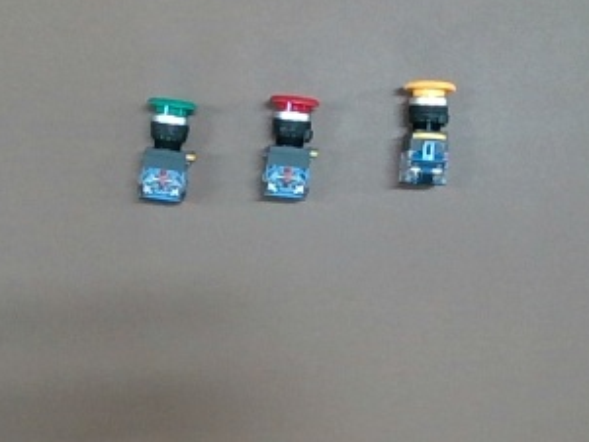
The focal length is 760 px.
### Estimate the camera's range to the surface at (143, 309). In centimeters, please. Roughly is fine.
about 61 centimeters

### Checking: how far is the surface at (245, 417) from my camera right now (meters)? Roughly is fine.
about 0.61 meters

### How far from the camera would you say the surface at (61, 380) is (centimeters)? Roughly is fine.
about 61 centimeters

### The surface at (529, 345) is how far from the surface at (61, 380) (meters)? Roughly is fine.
about 0.38 meters

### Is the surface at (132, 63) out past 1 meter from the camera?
no

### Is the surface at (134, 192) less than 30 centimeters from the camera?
no

